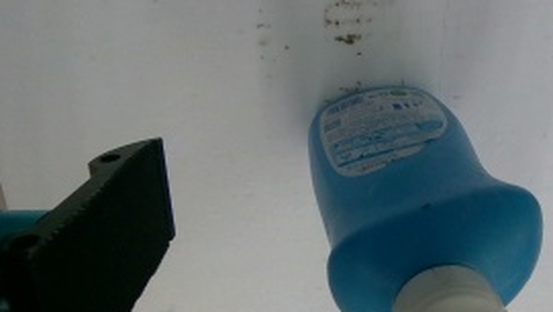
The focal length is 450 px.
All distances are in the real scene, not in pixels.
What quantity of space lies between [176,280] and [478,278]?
10.66 inches

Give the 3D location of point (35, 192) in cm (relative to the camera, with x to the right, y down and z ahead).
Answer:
(-16.5, 2.5, 33.0)

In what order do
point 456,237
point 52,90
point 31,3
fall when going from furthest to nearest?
point 52,90, point 31,3, point 456,237

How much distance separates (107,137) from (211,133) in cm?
6.9

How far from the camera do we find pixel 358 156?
20.5 cm

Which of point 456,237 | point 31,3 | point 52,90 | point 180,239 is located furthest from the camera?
point 180,239

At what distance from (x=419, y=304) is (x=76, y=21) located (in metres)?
0.258

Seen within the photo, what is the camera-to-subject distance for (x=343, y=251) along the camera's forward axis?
6.04 inches

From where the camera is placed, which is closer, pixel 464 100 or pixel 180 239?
pixel 464 100

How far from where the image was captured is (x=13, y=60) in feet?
0.962

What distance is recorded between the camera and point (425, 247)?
14.0 centimetres

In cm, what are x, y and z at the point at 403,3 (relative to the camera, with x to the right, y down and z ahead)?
(8.0, -9.6, 26.7)

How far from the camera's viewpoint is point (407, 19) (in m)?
0.271

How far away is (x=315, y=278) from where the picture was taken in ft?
1.154

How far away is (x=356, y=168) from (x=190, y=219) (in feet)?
0.569

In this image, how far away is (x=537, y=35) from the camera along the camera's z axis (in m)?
0.270

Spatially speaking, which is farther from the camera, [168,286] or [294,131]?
[168,286]

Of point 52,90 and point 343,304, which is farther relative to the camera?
point 52,90

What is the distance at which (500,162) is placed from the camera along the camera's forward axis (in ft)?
1.008

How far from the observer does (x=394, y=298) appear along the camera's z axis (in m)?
0.139

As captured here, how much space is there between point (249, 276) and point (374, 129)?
18.1cm

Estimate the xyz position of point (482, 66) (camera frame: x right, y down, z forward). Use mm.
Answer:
(138, -60, 280)

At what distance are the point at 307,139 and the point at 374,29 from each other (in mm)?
87
